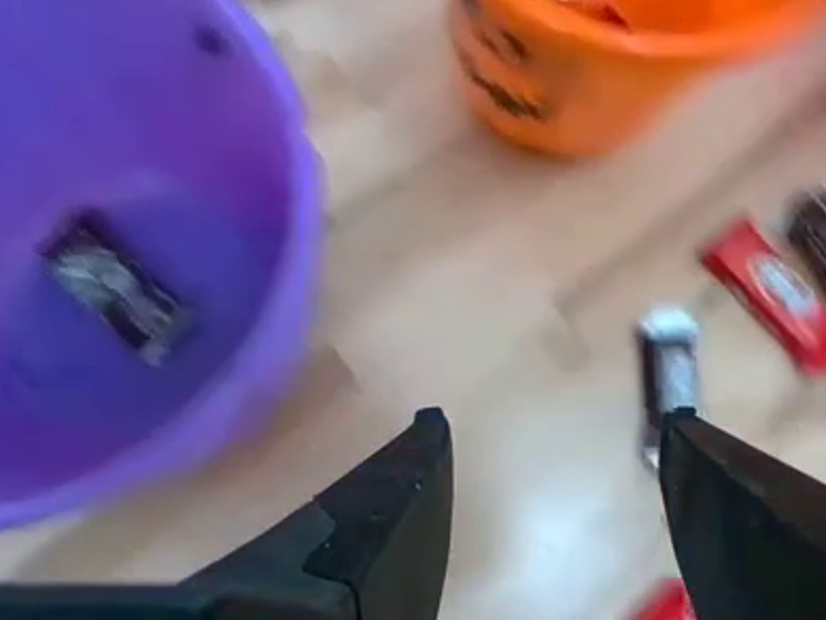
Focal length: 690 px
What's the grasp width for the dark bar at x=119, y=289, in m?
0.026 m
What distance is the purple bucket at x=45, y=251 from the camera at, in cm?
29.2 cm
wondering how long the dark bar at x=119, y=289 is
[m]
0.070 m
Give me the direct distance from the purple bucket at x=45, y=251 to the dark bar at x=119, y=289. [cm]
3.7 cm
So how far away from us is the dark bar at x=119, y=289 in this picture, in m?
0.291 m
